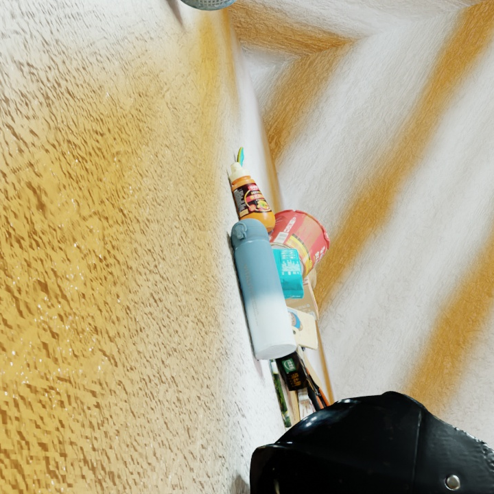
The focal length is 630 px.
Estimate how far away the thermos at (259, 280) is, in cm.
96.9
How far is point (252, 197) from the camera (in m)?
1.184
